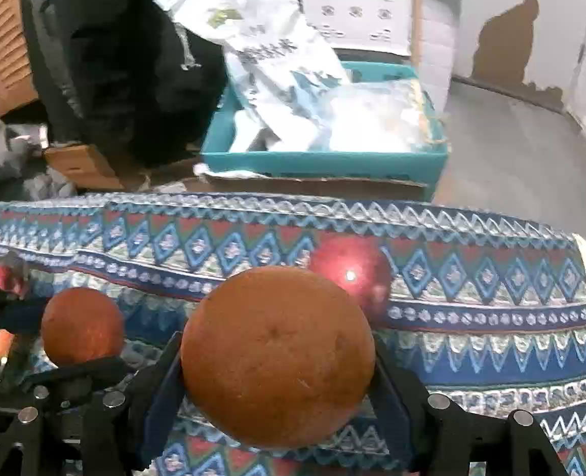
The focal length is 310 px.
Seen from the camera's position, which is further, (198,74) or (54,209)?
(198,74)

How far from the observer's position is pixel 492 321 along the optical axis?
0.780ft

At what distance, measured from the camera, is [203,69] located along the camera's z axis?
0.470m

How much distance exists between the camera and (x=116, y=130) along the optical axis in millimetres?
512

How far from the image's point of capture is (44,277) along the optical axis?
0.317 m

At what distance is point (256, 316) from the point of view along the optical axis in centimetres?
8.7

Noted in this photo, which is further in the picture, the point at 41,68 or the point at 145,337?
the point at 41,68

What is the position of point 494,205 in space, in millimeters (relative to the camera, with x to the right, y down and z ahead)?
(586, -103, 772)

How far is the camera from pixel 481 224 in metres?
0.275

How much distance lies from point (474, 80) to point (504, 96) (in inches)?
6.71

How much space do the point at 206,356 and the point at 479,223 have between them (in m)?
0.293

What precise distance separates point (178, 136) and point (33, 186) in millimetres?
534

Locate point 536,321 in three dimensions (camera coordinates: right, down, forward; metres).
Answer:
(0.235, 0.073, 0.224)

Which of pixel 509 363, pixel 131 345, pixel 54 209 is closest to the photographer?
pixel 509 363

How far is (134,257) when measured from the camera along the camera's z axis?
0.299 m

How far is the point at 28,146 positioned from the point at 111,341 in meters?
1.006

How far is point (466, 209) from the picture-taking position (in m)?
0.287

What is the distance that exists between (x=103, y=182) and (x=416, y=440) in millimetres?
1038

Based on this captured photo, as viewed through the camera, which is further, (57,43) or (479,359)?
(57,43)

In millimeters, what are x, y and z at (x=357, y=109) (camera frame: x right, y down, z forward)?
(94, -185, 414)

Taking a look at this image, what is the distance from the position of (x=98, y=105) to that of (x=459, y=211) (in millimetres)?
593

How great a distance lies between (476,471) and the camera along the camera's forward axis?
0.165m

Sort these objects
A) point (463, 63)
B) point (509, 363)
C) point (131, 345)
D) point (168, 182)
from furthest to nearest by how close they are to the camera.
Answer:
point (463, 63) → point (168, 182) → point (131, 345) → point (509, 363)
